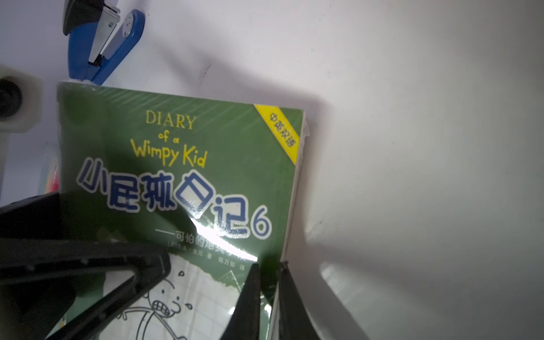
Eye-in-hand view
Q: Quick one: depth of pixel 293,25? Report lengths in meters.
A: 0.105
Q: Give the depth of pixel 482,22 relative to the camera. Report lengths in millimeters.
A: 64
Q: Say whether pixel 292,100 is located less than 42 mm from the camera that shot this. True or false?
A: false
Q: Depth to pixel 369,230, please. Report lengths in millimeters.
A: 78
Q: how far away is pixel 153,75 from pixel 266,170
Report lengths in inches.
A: 7.1
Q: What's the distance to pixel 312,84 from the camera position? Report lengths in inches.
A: 3.8
